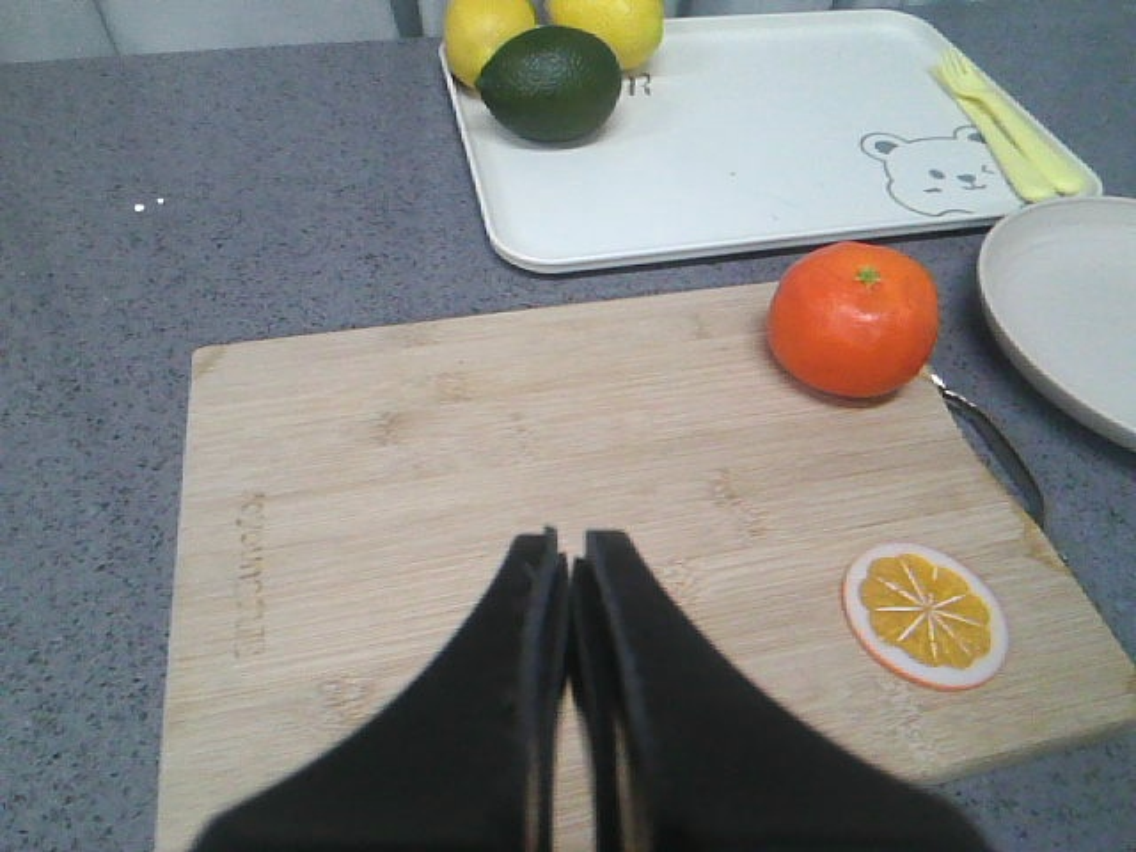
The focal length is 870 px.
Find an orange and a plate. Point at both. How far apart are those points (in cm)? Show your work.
Orange: pixel (854, 309), depth ≈ 36.4 cm
Plate: pixel (771, 132), depth ≈ 56.8 cm
Gap in the image plane ≈ 13.4 cm
Depth gap = 56.8 − 36.4 = 20.4 cm
Total distance = √(gap in the image plane² + depth gap²) = √(13.4² + 20.4²) = 24.4 cm
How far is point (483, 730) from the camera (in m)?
0.07
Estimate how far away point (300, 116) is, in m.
0.55
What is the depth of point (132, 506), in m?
0.35
